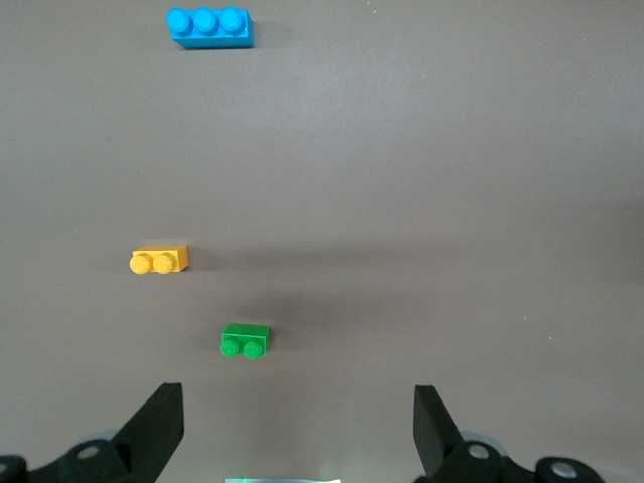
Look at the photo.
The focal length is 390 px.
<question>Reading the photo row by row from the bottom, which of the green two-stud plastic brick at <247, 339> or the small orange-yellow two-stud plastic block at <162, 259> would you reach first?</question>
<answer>The green two-stud plastic brick.</answer>
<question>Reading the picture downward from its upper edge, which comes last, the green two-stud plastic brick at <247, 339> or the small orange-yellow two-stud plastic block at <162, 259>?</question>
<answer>The green two-stud plastic brick.</answer>
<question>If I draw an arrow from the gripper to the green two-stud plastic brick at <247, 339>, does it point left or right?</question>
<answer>Left.</answer>
